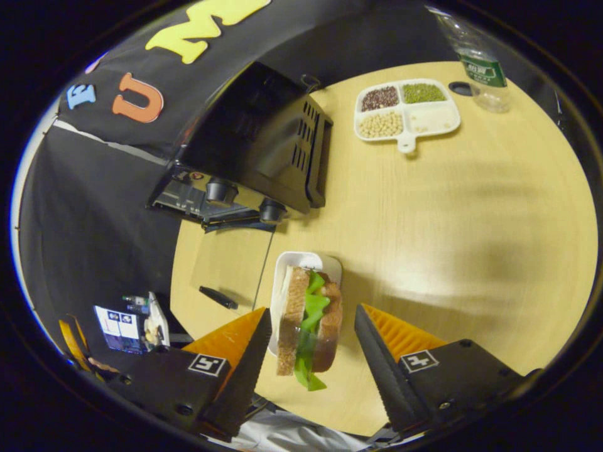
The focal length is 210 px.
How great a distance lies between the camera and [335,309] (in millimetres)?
124

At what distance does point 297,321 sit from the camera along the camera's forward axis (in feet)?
0.394

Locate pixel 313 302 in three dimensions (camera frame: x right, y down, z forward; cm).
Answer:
(0.7, 5.7, 12.3)

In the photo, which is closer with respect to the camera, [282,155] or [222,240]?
[282,155]

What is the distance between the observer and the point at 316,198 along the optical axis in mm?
273

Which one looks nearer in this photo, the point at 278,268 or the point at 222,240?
the point at 278,268

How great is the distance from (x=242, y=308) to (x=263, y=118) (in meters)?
0.376

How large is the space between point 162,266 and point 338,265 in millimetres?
1274

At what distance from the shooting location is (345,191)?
269 millimetres

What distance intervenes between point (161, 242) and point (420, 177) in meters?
1.350

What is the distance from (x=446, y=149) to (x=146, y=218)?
4.579 feet

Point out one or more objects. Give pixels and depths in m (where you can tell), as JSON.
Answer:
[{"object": "white plate", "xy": [306, 259], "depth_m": 0.232}, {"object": "plastic bottle", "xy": [478, 69]}, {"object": "table", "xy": [470, 220], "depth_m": 0.154}, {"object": "sandwich", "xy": [309, 320], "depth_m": 0.119}, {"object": "oven", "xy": [256, 144], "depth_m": 0.197}]

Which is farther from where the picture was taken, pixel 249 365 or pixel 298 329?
pixel 298 329

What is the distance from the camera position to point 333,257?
254 millimetres

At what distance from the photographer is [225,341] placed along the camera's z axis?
89mm

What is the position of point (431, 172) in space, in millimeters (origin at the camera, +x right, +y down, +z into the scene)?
(151, -71, 193)

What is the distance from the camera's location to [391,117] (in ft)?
0.748

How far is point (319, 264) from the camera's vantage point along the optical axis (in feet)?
0.696
